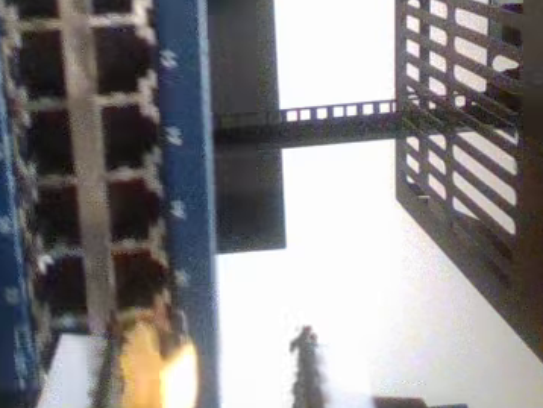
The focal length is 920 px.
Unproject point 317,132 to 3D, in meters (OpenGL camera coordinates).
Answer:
(0.045, 0.069, -0.892)

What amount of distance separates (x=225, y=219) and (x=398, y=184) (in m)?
2.285

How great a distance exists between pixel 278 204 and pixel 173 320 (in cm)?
272.6

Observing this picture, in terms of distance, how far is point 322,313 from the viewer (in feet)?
9.806

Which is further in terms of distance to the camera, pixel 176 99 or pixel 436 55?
pixel 436 55

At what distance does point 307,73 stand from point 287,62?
0.072 metres

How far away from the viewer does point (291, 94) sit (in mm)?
2919

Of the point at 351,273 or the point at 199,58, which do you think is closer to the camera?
the point at 199,58

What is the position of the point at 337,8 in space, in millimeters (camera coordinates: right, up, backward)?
(207, 614, -2890)

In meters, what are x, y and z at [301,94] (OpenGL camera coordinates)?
(0.094, 0.346, -2.924)

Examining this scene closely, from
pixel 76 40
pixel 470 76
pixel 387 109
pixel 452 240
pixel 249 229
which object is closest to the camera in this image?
pixel 76 40

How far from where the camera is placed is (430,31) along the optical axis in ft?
1.755

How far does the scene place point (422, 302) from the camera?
9.899 ft

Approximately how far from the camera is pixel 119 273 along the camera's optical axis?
6.79 inches

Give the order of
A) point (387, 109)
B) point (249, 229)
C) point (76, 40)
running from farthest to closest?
point (249, 229)
point (387, 109)
point (76, 40)

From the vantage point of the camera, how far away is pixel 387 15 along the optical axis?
2919 millimetres

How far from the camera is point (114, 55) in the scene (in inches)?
6.24

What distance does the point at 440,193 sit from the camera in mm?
539

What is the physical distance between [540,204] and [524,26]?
76 millimetres

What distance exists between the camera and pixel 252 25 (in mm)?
2811

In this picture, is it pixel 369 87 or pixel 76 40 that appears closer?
pixel 76 40

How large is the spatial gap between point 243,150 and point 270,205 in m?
2.006
